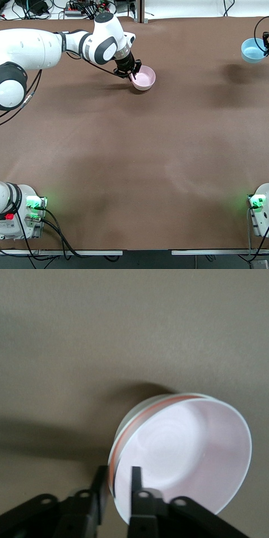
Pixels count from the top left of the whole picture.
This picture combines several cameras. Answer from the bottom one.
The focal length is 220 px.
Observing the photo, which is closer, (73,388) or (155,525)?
(155,525)

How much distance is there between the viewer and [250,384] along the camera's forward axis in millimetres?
214

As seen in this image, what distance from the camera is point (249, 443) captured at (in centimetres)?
18.1

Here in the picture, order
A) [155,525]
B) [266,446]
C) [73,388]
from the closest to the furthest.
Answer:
1. [155,525]
2. [73,388]
3. [266,446]

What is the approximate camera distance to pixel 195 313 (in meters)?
0.185

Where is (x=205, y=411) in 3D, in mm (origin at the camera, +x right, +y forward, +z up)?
(60, 184, -7)

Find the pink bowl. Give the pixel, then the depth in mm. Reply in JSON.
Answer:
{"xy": [188, 451], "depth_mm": 201}

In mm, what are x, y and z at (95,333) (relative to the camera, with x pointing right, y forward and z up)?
(-31, 172, 55)

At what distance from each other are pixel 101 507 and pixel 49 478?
85 mm

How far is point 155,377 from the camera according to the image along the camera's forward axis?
192 millimetres

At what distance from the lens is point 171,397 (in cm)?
16.3

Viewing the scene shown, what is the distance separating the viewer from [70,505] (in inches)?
4.38

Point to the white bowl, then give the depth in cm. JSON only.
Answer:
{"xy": [130, 418], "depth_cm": 16.9}

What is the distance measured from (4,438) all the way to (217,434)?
180 millimetres

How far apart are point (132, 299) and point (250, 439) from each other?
149mm

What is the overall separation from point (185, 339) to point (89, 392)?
94 millimetres

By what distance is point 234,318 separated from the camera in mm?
194

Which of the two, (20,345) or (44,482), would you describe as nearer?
(20,345)

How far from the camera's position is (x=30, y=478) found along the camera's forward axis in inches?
7.52
